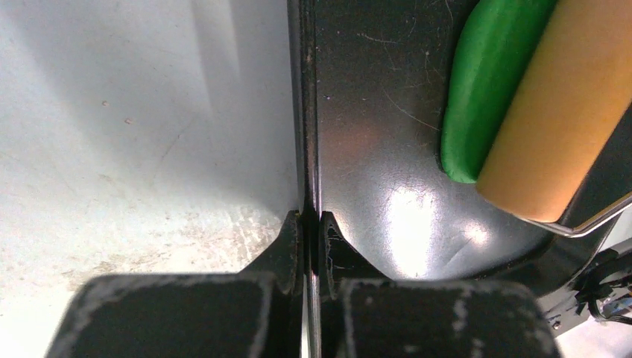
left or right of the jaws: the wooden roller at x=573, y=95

right

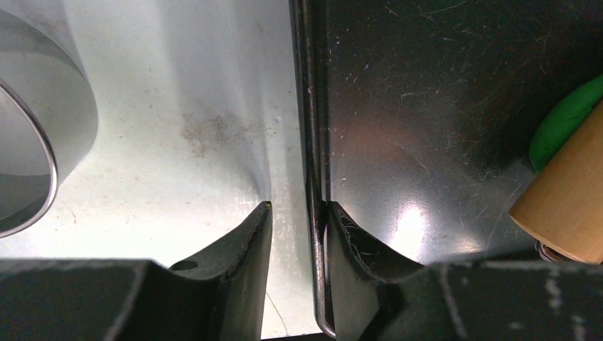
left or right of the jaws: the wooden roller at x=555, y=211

right

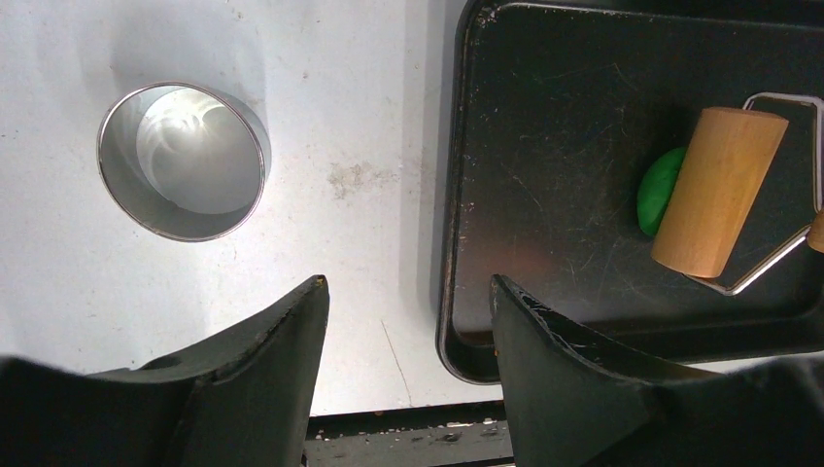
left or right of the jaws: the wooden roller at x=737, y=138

right

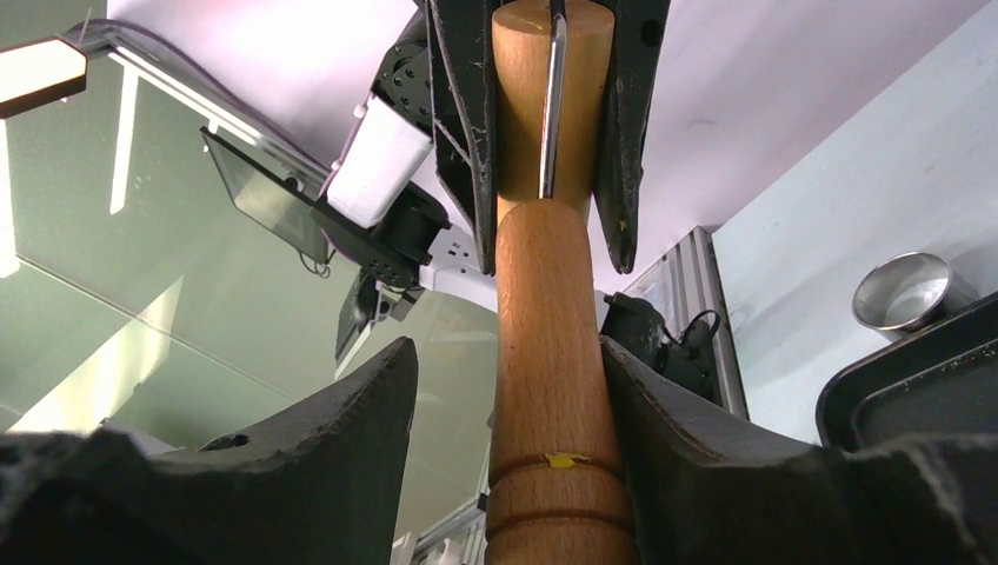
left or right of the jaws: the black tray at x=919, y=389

right

